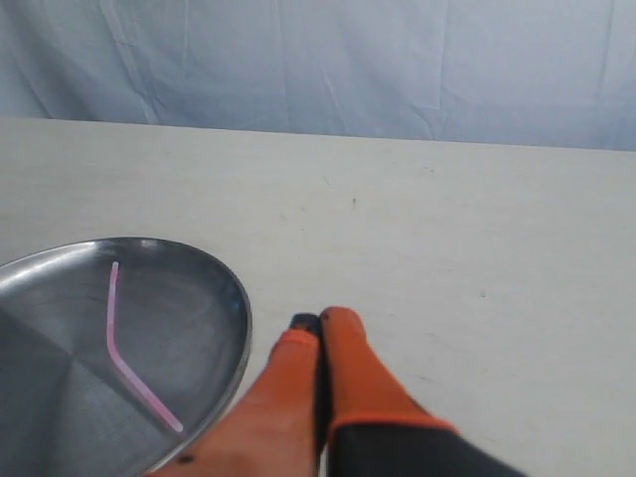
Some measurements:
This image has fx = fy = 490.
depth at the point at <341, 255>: 46.9 centimetres.
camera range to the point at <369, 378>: 8.6 centimetres.
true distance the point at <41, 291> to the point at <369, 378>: 41.9 centimetres.
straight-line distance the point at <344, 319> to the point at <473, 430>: 24.6 centimetres.
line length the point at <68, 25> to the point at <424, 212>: 64.6 centimetres.
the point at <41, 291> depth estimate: 42.4 centimetres.
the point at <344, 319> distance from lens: 11.2 centimetres.
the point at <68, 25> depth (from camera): 78.7 centimetres.
